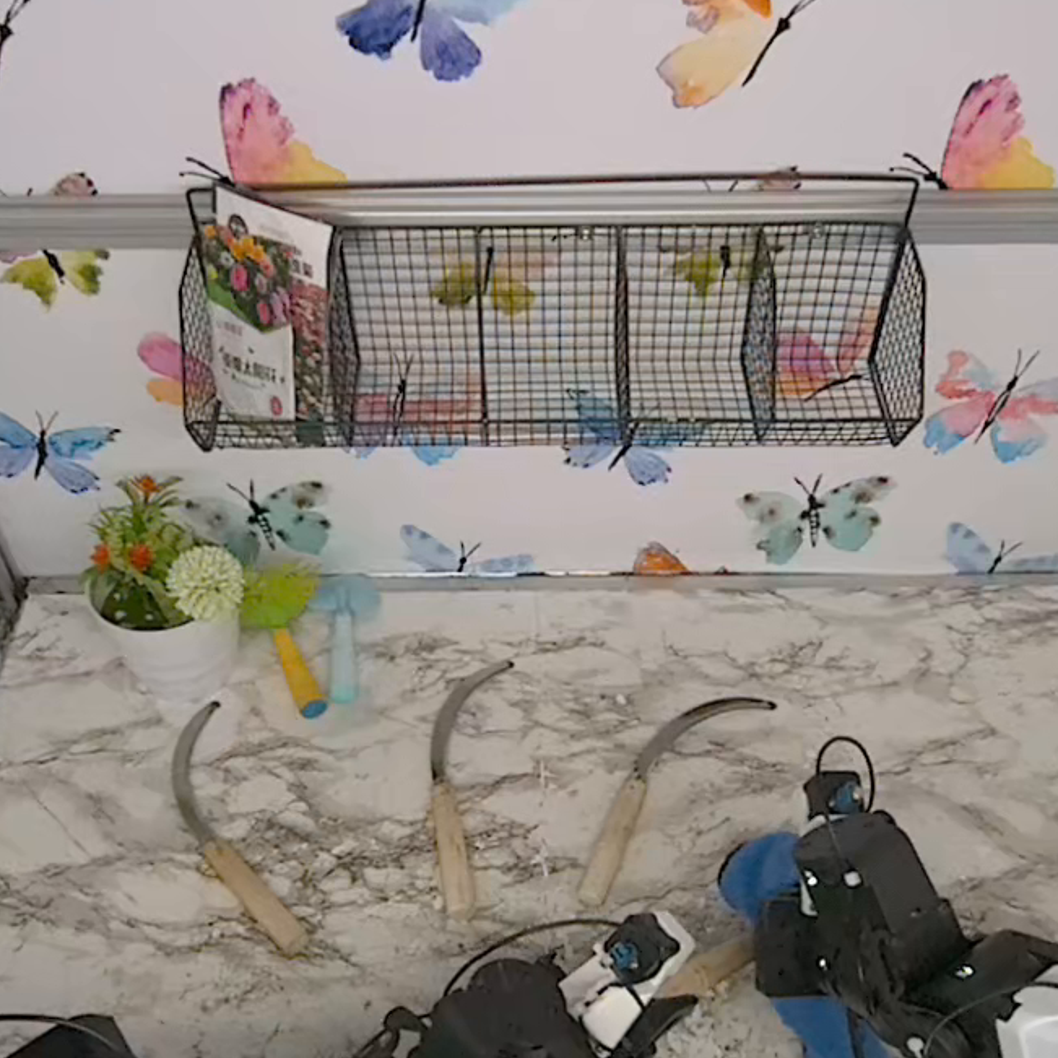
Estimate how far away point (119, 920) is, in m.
0.99
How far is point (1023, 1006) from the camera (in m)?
0.61
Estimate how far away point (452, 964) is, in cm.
96.9
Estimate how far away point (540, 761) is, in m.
1.10
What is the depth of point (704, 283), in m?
0.98
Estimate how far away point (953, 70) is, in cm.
89.7
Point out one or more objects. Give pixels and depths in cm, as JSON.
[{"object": "green yellow toy brush", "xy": [277, 602], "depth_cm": 119.7}, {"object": "black wire basket", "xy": [795, 303], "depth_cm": 98.6}, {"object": "potted artificial plant", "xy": [164, 595], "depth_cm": 102.3}, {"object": "colourful booklet in basket", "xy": [264, 268], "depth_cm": 89.1}]
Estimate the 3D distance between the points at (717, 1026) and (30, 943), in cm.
55.0
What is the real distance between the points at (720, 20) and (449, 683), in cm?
58.6
